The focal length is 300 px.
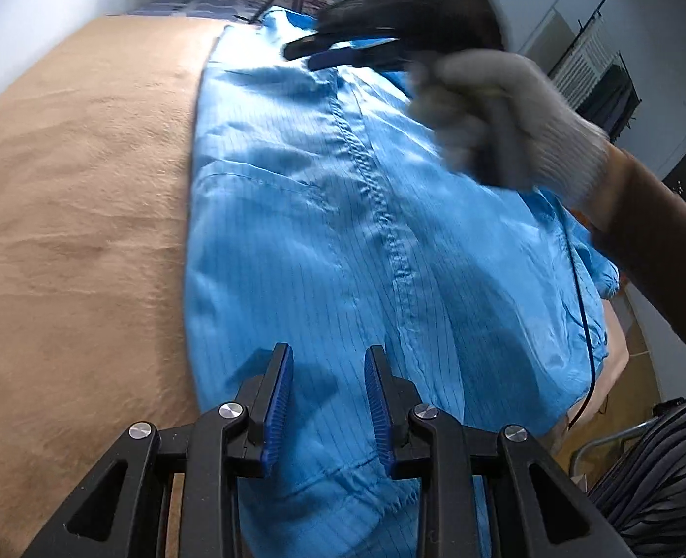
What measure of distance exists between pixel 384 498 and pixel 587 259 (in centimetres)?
52.9

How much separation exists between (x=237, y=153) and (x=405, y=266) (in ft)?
0.442

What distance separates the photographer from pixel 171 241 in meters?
0.147

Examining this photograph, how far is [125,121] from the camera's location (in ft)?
0.578

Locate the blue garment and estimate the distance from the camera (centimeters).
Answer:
(327,242), 18.0 centimeters

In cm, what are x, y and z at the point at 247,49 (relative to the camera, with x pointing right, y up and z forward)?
(-13.0, 32.6, 32.4)

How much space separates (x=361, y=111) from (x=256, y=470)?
0.333 meters

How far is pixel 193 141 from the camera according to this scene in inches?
7.54

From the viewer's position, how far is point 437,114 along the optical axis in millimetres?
149

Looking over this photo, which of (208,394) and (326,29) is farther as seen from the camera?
(326,29)

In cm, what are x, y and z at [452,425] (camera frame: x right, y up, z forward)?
(3.0, -4.0, 7.2)

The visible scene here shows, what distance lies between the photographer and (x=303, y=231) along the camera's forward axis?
0.576 feet

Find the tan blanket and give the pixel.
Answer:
(56, 242)

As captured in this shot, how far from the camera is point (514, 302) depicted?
0.232 meters

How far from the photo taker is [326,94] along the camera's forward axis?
0.284 m

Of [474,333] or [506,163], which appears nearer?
[506,163]

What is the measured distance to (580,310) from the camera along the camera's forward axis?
0.300 m

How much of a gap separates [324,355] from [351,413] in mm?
31

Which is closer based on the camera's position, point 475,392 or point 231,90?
point 475,392
